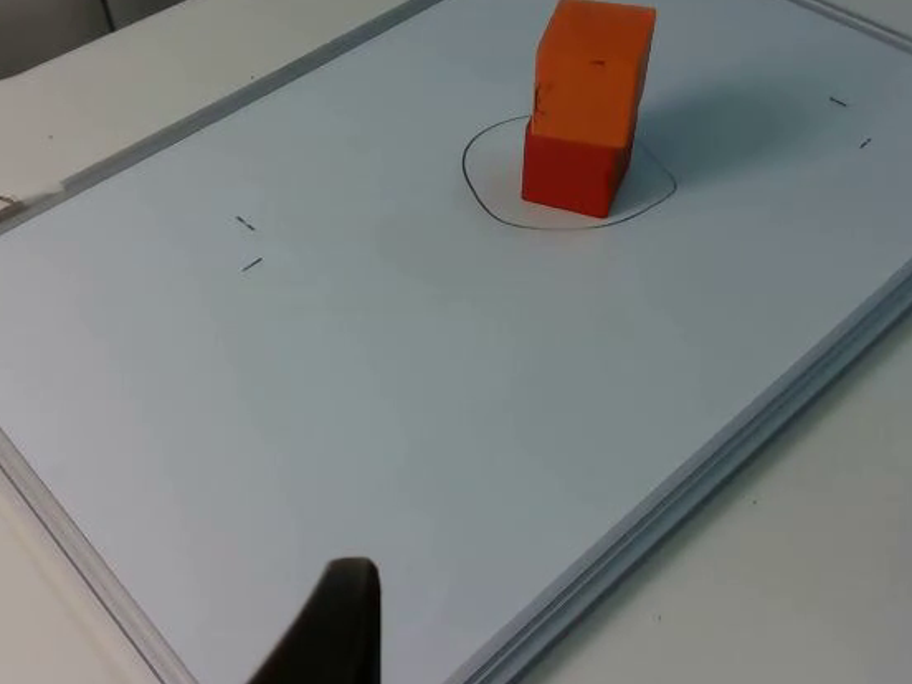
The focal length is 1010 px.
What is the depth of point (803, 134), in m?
0.61
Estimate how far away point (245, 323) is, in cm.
53.0
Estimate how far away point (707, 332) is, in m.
0.51
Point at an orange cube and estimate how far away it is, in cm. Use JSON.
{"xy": [597, 71], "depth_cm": 49.1}
